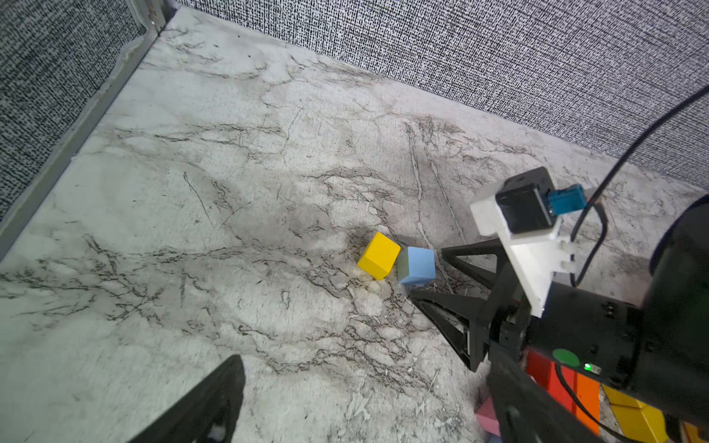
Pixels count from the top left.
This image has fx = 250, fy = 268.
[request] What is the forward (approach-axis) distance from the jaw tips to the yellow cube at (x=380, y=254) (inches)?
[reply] The yellow cube at (x=380, y=254): 5.4 in.
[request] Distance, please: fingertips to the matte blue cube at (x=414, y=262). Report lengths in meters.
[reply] About 0.158 m from the matte blue cube at (x=414, y=262).
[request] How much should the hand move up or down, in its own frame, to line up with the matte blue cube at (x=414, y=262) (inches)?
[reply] For the arm to point straight at the matte blue cube at (x=414, y=262), its up/down shift in the gripper's frame is 2.1 in down.
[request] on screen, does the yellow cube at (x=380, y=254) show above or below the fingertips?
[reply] In the shot, the yellow cube at (x=380, y=254) is above the fingertips.
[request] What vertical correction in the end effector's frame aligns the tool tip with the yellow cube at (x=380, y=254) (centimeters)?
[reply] For the arm to point straight at the yellow cube at (x=380, y=254), its up/down shift in the gripper frame is 4.3 cm down.
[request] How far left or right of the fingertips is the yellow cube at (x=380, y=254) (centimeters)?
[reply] Probably 1.8 cm right.
